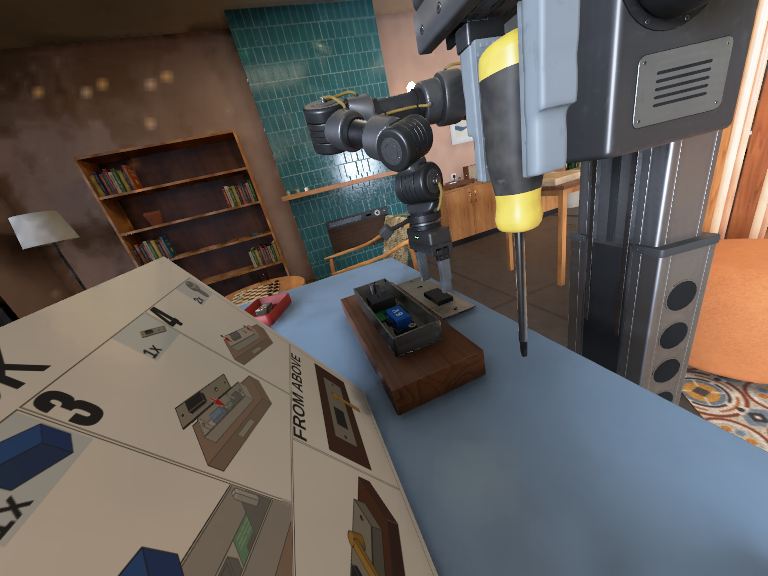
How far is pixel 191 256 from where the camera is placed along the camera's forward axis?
326.1 cm

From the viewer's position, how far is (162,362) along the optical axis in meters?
0.171

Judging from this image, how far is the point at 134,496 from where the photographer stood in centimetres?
10.8

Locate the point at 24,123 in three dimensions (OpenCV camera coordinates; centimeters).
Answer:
(-336.9, -154.1, 253.1)

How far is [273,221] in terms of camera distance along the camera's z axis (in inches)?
135.98

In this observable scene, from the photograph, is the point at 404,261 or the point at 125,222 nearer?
the point at 404,261

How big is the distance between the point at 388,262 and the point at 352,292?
0.841ft

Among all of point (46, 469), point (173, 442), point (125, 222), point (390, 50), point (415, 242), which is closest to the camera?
point (46, 469)

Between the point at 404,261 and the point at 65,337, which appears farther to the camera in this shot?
the point at 404,261

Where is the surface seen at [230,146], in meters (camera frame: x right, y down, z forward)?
(-1.751, -1.614, 3.080)

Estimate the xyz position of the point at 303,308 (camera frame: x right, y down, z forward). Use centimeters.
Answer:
(-23.3, 5.9, 78.2)

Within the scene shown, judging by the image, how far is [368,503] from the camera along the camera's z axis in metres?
0.211

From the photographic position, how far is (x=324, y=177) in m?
3.226

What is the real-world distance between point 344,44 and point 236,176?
6.155 feet

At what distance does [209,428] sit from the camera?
6.23 inches

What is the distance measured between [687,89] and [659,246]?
276 millimetres

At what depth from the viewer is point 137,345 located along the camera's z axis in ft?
0.547

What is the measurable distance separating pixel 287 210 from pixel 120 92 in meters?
1.845

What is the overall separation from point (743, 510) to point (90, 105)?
4423 millimetres

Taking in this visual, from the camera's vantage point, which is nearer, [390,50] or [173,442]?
[173,442]

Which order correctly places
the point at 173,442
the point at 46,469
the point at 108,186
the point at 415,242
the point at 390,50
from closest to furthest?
the point at 46,469 → the point at 173,442 → the point at 415,242 → the point at 108,186 → the point at 390,50

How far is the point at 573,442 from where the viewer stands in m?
0.276

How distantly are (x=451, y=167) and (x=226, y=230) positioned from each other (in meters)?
3.214
